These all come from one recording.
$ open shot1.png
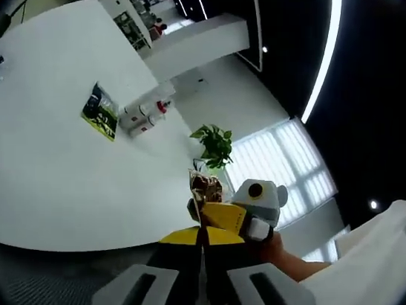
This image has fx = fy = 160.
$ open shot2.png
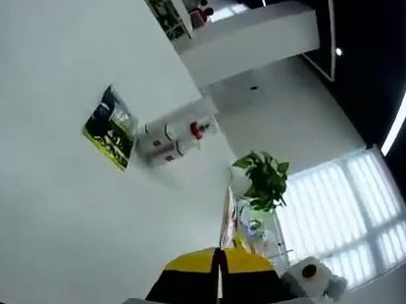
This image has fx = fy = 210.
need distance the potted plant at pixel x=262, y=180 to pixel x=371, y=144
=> Approx. 2.37 metres.
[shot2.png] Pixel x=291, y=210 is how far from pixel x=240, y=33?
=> Approx. 2.45 metres.
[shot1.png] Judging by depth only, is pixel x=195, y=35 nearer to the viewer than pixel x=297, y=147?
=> Yes.
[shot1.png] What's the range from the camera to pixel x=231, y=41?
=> Approx. 2.47 metres.
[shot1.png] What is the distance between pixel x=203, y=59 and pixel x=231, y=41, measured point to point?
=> Approx. 0.71 metres.
